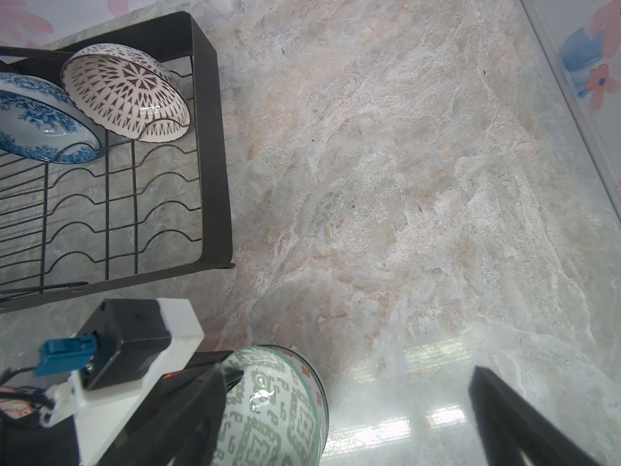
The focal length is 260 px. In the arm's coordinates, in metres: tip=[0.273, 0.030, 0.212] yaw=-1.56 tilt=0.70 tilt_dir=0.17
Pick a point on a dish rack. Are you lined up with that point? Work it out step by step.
Dish rack: at (121, 220)
Spot straight below the gripper: (369, 323)
Offset right in the image: about -0.326 m
Offset up in the image: about 0.120 m
Image right, in the arm's axes = (cos(yaw), sin(yaw)) = (cos(-1.56), sin(-1.56)) = (0.011, -1.000)
Image up, in the arm's axes = (-sin(yaw), cos(yaw)) = (1.000, 0.011)
Move = offset right * image right + offset up * image up = -0.326 * (0.011, -1.000) + 0.120 * (1.000, 0.011) = (0.116, 0.327) m
Target = tip + move = (0.273, 0.030) + (0.116, 0.327) = (0.389, 0.357) m
Length of the move = sqrt(0.116^2 + 0.327^2) = 0.347 m
Lined up (within 0.02 m)? 0.347 >= 0.02, so no
